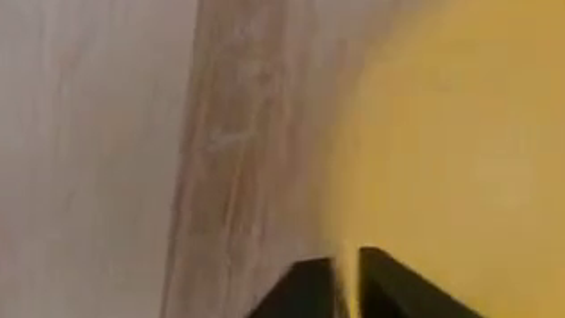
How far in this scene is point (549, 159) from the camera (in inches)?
5.42

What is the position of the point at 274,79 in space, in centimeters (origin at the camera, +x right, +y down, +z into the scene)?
(-0.2, -1.8, 13.3)

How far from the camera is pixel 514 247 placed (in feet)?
0.448

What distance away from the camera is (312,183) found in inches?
5.47

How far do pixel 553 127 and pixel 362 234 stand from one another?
0.053 metres

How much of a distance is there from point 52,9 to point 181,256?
59 millimetres

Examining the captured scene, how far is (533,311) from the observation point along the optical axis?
135 mm

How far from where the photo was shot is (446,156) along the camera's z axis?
134mm

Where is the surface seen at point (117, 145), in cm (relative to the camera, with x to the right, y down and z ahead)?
(-3.5, -0.3, 12.4)

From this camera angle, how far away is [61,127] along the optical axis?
0.120 metres

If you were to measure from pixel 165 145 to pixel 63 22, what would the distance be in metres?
0.033

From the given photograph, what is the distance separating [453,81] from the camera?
134 millimetres

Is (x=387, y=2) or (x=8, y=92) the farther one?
(x=387, y=2)

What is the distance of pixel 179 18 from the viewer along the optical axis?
12.6cm

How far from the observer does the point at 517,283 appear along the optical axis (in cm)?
13.6

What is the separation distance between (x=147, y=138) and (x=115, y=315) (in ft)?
0.131

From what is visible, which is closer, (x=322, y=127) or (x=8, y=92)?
(x=8, y=92)

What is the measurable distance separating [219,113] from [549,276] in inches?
3.42

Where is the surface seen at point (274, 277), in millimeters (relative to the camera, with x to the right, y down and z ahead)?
(-2, 28, 138)

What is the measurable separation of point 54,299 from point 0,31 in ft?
0.186
